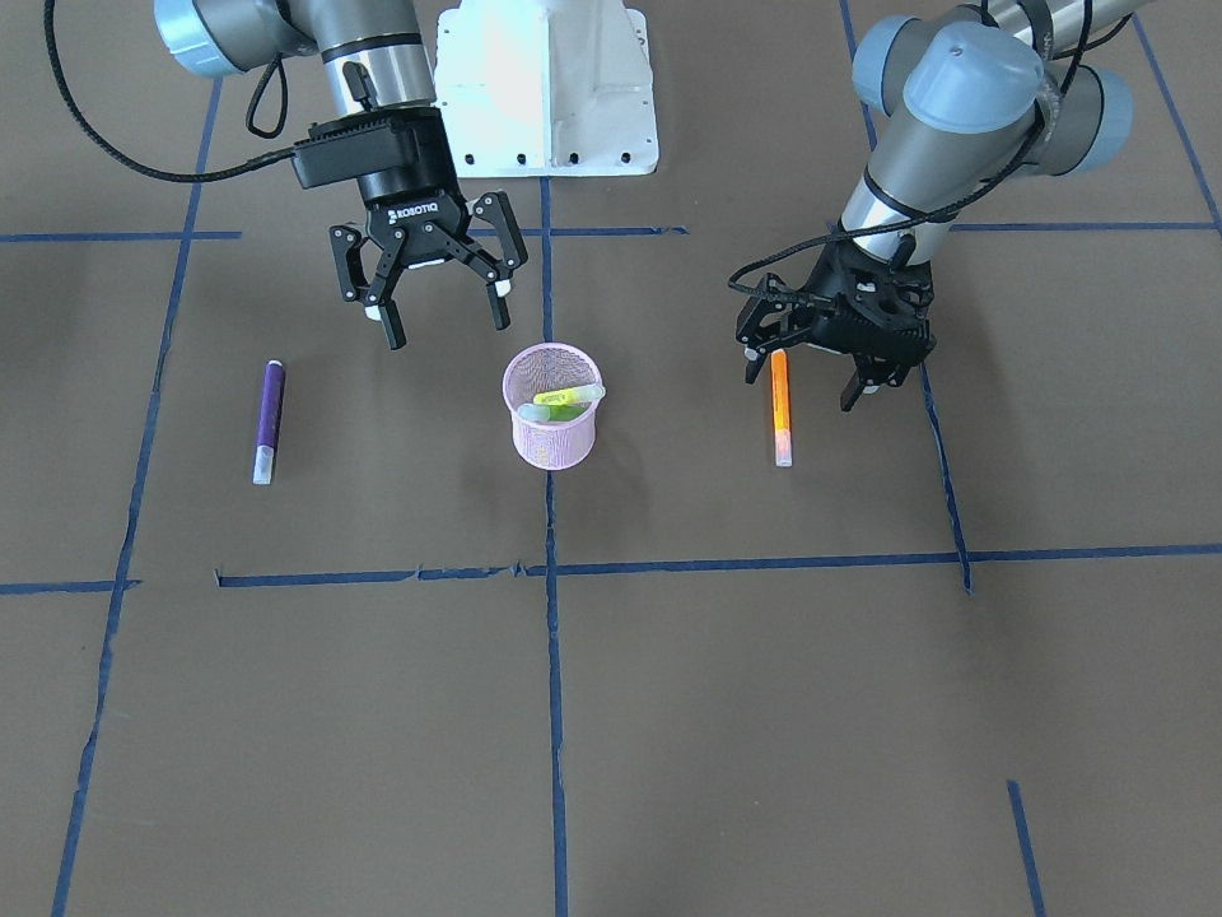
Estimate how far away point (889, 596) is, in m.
0.840
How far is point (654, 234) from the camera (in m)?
1.003
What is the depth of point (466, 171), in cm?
101.7
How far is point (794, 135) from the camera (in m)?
1.070
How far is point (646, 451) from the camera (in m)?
0.888
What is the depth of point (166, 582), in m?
0.814
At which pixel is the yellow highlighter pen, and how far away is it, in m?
(563, 396), 0.836 m
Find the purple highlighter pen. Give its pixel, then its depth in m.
(271, 405), 0.881 m
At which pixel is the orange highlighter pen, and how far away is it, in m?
(779, 359), 0.930 m
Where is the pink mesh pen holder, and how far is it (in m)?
(536, 369), 0.860 m
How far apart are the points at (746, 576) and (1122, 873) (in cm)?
40.0
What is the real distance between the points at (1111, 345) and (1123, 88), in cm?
40.9
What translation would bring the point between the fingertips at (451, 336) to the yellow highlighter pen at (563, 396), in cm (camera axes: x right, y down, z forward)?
8.5, 4.0, 11.7
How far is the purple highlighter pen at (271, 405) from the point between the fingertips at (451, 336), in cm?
26.8
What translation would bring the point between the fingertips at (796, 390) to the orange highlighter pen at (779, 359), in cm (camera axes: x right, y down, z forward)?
1.0, -4.4, 13.2
